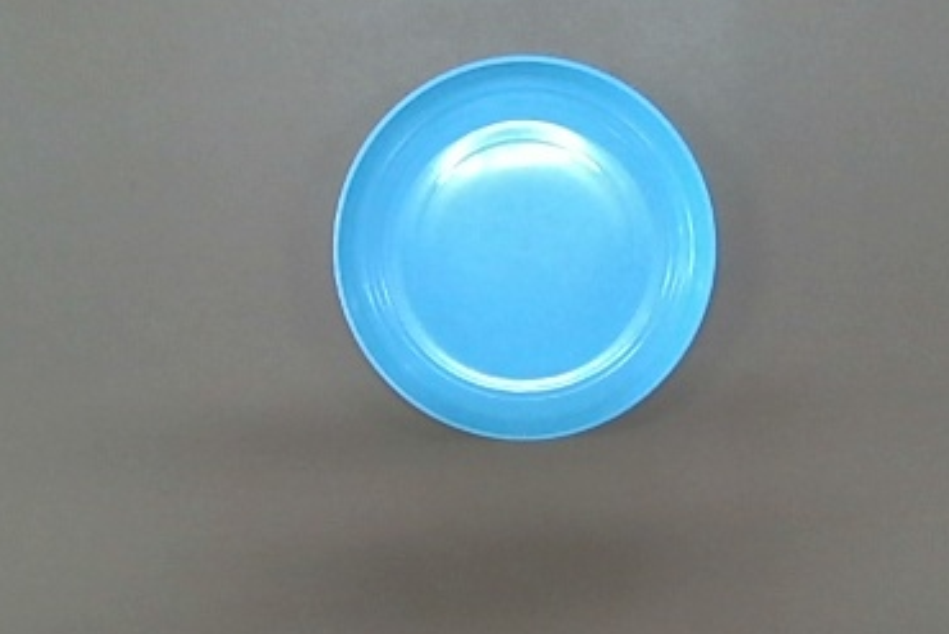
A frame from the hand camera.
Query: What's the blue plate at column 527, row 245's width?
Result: Approximately 7.8 inches
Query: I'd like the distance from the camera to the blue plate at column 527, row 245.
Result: Approximately 20.7 inches
